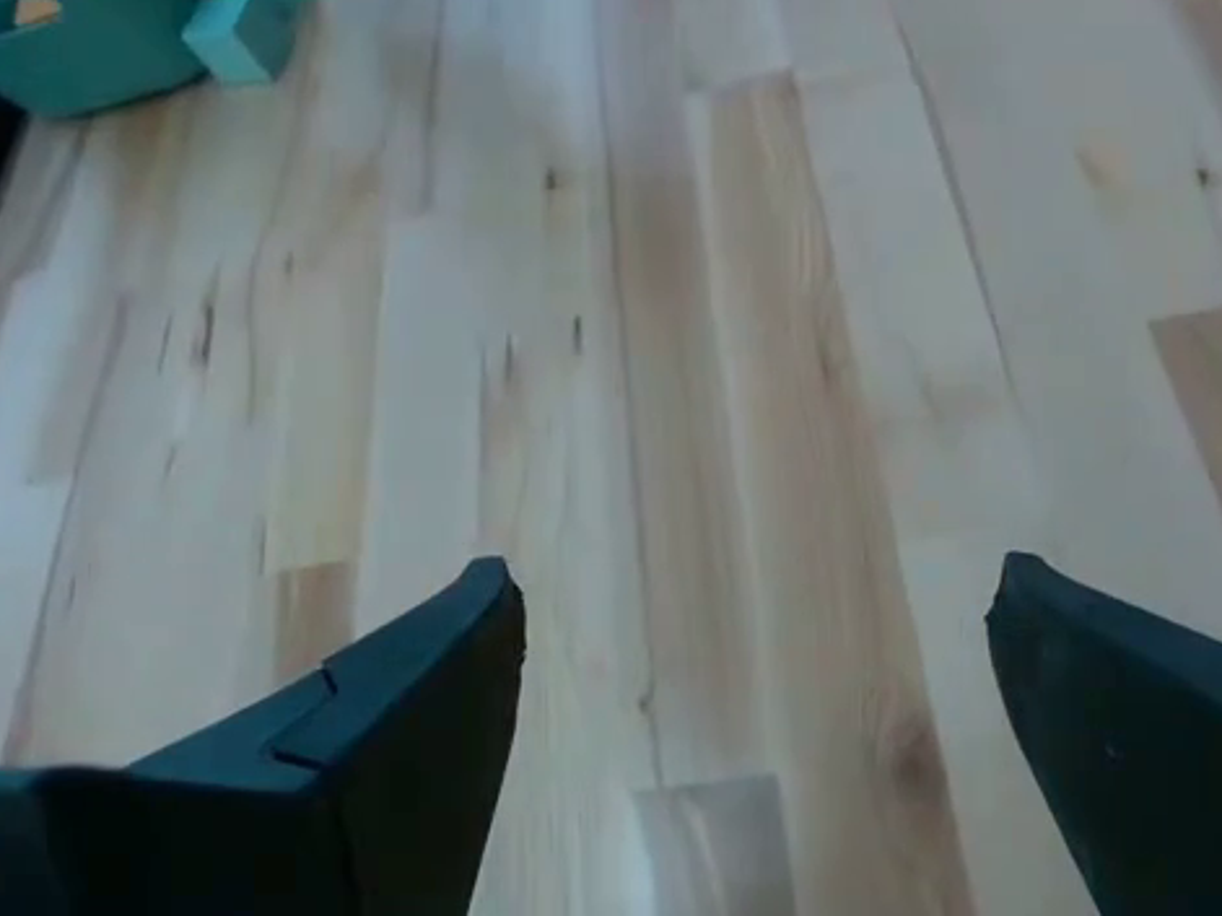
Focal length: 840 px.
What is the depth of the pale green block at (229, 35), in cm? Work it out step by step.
Actual size ≈ 5.0 cm
Endpoints: (186, 40), (294, 29)
Apparent size = √((294 - 186)² + (40 - 29)²) = 109 px
Distance from the camera = focal length × actual size / apparent size = 840 × 5.0 / 109 = 38.5 cm
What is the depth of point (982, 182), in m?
0.29
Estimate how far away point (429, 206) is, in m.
0.35
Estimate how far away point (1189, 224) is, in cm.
26.6
